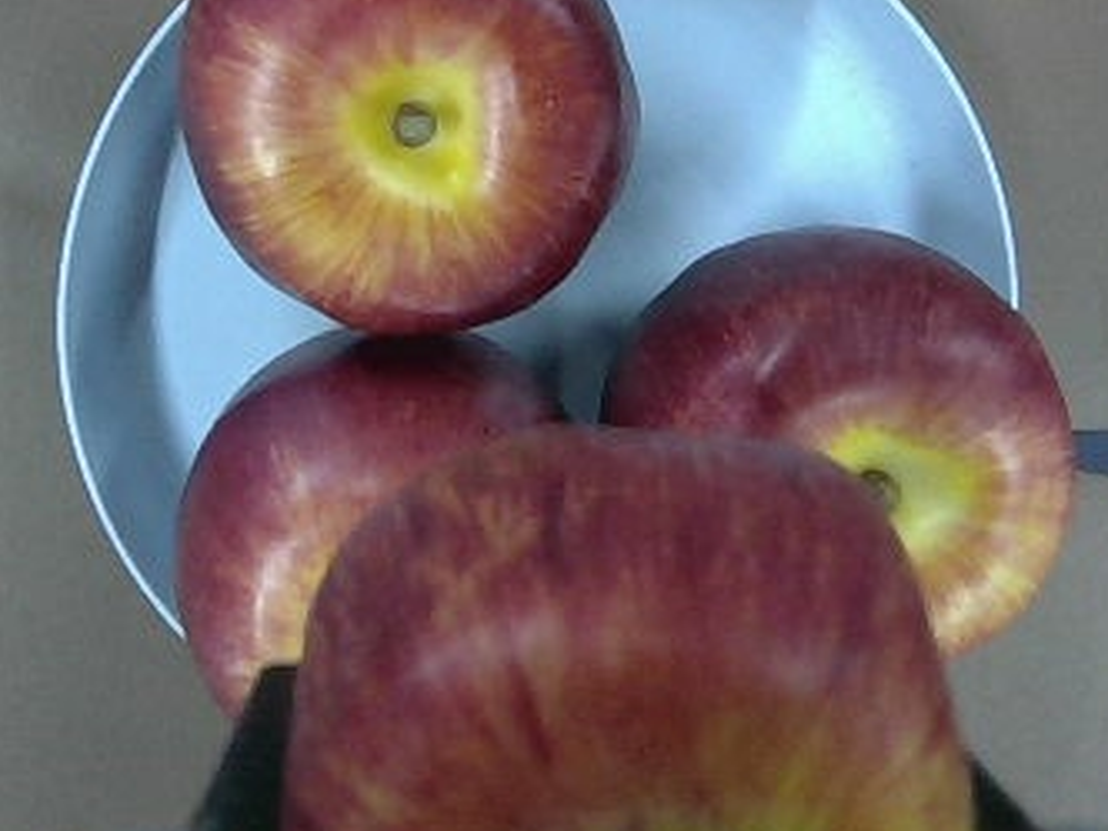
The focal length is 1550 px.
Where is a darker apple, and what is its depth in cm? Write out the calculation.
Position in the image: (408, 91)
Edge pixels: (181, 98), (635, 98)
Size in the image = 635 - 181 = 454 px
Actual size ≈ 7.2 cm
Depth = focal length * actual size / size in the image = 1550 * 7.2 / 454 = 24.6 cm
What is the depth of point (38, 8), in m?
0.30
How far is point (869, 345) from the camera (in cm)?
24.3
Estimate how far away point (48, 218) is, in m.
0.31
